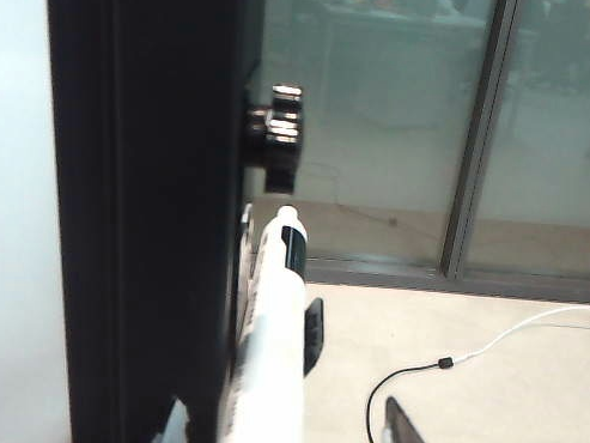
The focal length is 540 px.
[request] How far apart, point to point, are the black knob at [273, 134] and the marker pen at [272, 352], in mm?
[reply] The distance separating the black knob at [273, 134] and the marker pen at [272, 352] is roughly 46 mm.
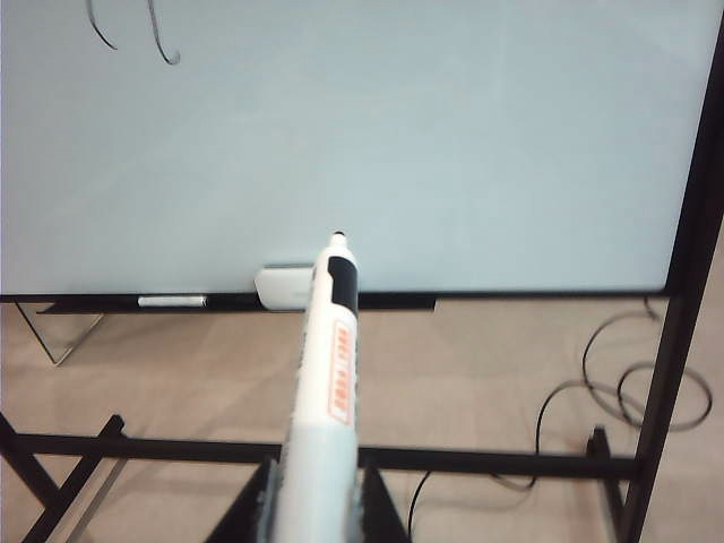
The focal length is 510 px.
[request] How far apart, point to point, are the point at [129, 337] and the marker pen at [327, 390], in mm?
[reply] The distance separating the point at [129, 337] and the marker pen at [327, 390] is roughly 1982 mm.
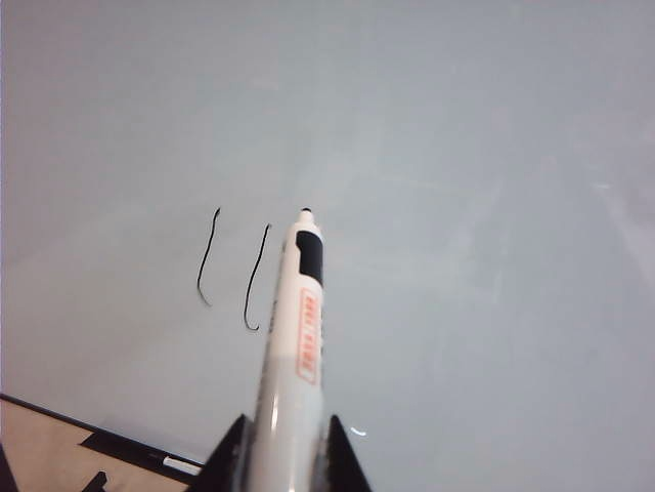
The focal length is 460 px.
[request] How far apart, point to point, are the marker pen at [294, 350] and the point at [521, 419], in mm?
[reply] The distance separating the marker pen at [294, 350] and the point at [521, 419] is roughly 537 mm.
